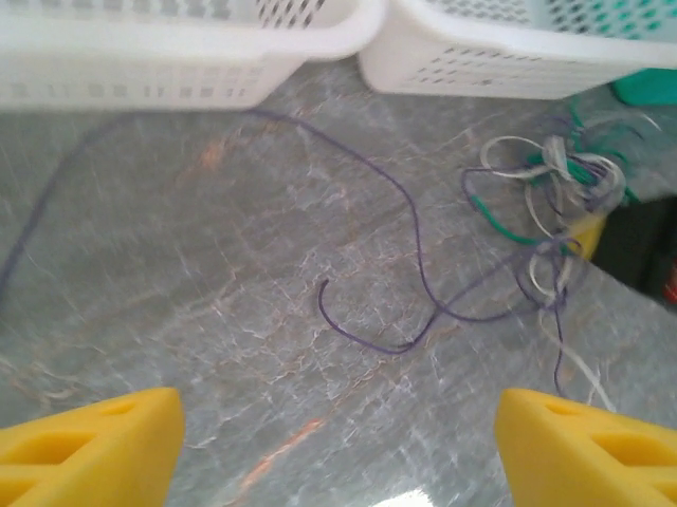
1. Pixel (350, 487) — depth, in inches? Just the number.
9.0
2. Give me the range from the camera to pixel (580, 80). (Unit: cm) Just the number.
30.1
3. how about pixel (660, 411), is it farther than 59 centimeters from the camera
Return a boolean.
false
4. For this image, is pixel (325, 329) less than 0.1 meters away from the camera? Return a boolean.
false
